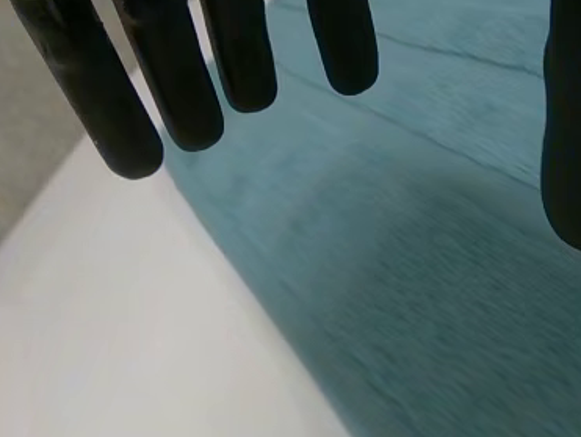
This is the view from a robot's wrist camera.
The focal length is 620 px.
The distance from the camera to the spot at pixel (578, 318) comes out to 16.7 centimetres.
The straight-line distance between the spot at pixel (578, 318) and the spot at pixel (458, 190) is 7.1 centimetres.
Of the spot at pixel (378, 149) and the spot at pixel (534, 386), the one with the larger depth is the spot at pixel (378, 149).
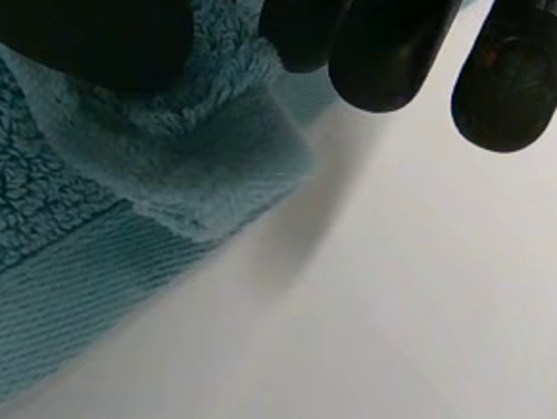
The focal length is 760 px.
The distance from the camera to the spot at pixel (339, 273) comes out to 17.6 centimetres.
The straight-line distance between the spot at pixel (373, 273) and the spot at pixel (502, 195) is 6.6 centimetres.
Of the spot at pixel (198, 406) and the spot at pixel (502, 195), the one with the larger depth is the spot at pixel (502, 195).
